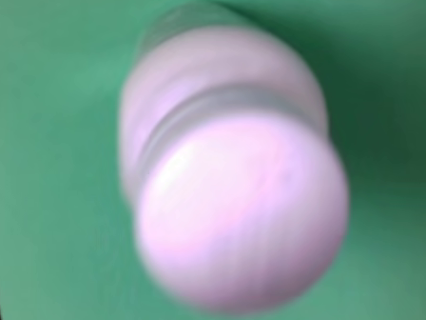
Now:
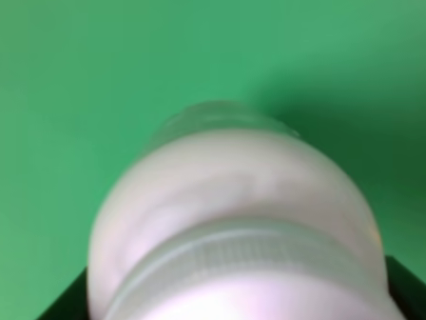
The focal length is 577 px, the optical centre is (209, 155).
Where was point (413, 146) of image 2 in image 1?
out of view
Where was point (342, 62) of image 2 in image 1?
out of view
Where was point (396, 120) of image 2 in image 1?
out of view
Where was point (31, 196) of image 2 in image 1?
[33, 126]
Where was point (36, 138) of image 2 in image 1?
[46, 55]
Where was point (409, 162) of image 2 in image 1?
out of view
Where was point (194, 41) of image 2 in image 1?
out of view
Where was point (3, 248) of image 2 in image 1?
out of view
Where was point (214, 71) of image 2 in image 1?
[277, 0]
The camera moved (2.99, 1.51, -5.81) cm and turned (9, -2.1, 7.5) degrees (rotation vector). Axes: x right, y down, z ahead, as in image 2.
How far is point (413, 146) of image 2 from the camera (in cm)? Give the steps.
Match in image 1: out of view, so can't triangulate
Estimated depth ≈ 33.3 cm
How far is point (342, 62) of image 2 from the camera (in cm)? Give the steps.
Match in image 1: out of view, so can't triangulate
Estimated depth ≈ 32.2 cm
